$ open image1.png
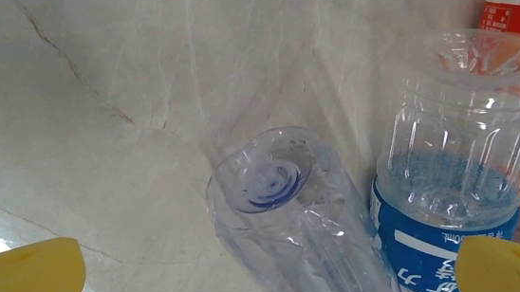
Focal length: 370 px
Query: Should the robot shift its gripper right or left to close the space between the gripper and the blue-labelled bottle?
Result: Right
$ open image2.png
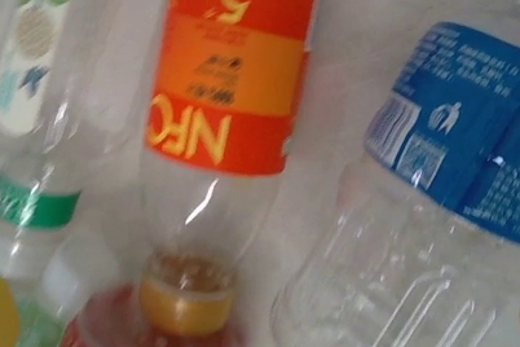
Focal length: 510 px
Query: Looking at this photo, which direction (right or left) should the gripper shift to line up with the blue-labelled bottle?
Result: Right
